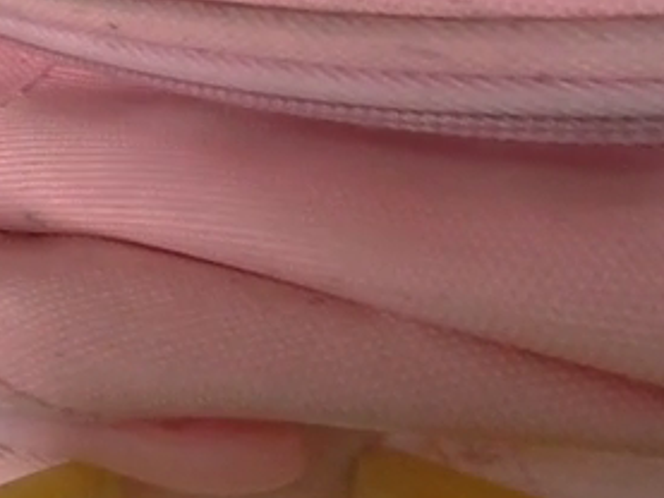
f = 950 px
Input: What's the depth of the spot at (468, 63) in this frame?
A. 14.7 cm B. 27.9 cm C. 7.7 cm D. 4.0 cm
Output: C
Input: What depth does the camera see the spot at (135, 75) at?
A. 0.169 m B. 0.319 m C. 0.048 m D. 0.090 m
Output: D
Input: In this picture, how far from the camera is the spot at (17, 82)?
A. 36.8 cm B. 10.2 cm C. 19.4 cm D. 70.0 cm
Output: B
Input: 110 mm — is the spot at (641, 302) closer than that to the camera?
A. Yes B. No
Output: A
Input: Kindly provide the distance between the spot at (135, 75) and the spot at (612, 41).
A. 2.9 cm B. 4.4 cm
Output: B
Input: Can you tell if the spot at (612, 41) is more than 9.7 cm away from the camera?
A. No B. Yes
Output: A
